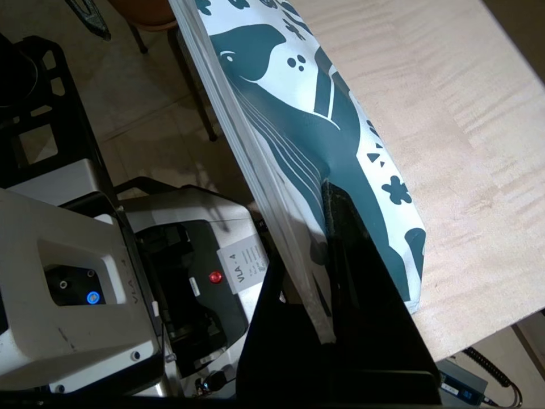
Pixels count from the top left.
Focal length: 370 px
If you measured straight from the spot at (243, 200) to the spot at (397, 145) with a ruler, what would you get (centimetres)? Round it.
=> around 82 cm
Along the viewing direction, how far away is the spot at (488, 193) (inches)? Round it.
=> around 11 in
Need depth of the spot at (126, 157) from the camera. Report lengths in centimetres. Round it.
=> around 116 cm
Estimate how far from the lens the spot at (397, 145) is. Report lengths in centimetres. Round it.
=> around 29 cm
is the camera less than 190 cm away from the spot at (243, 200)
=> yep
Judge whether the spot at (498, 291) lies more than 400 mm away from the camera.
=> nope
